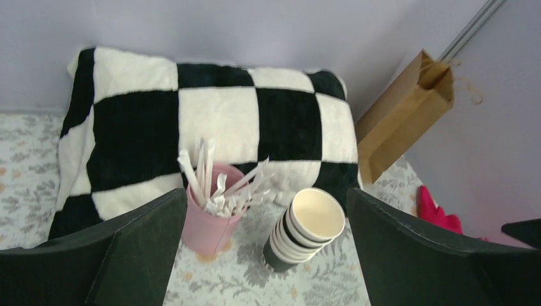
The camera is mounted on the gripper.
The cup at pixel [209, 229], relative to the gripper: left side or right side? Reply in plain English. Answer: Compared with the jaws, the cup at pixel [209, 229] is off to the left.
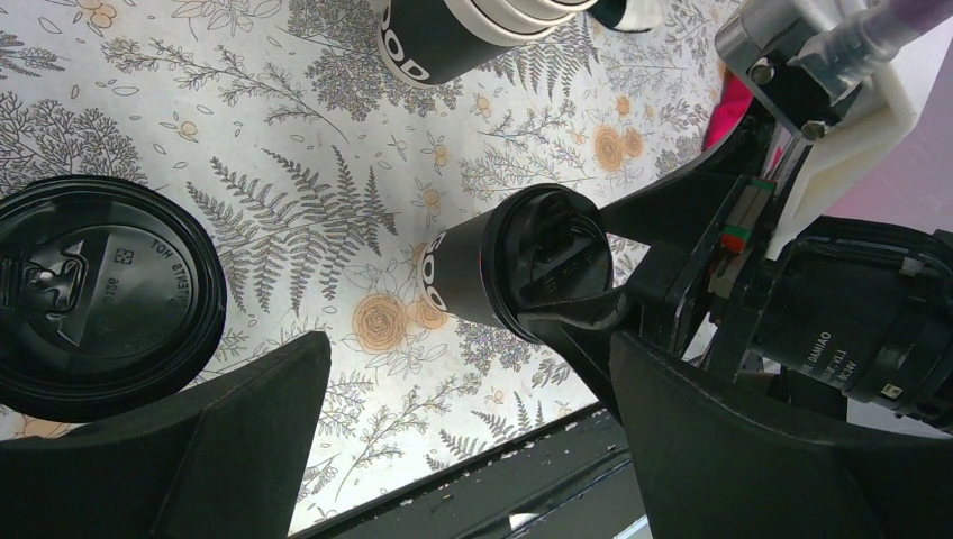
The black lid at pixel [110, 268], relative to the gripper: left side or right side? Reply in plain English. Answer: Compared with the jaws, the black lid at pixel [110, 268] is off to the left.
